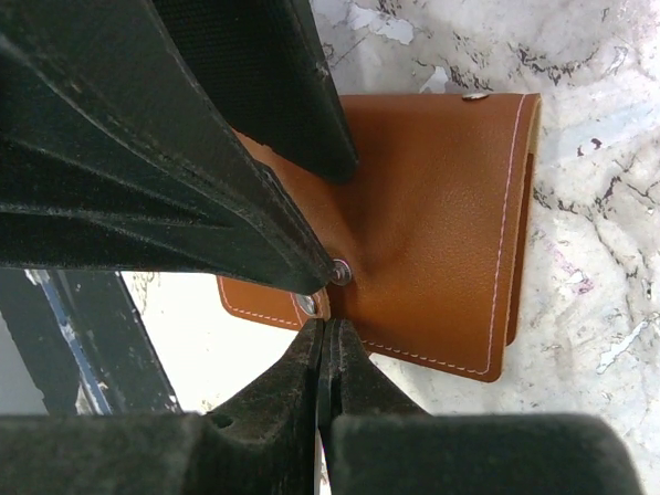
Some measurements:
> What lateral correction lines the TCP up with the brown holder at (420, 223)?
27 millimetres right
> What is the depth gap between the gripper fingertips and the brown holder at (420, 223), along the approach direction only?
approximately 15 millimetres
